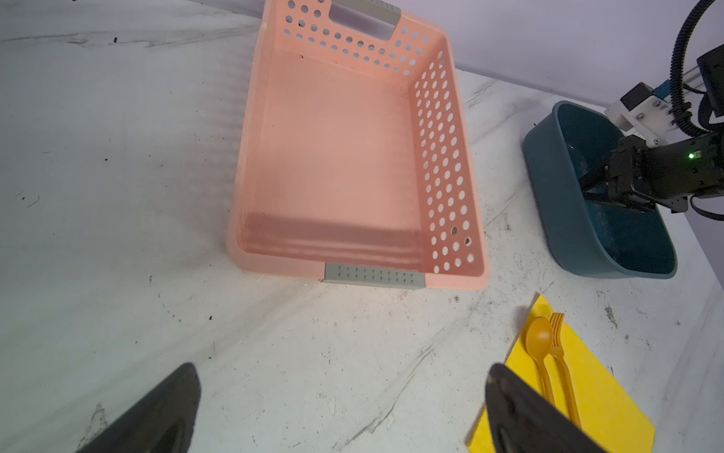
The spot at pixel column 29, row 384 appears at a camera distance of 177 millimeters.
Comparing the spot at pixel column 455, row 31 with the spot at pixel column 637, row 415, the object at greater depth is the spot at pixel column 455, row 31.
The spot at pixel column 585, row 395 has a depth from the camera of 353 millimeters.
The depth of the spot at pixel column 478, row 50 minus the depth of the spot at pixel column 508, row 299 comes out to 141 millimeters.
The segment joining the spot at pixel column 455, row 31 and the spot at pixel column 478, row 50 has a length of 67 millimeters.
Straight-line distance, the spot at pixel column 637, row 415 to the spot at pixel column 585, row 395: 86 millimeters.
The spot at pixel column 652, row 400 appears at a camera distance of 396 millimeters.
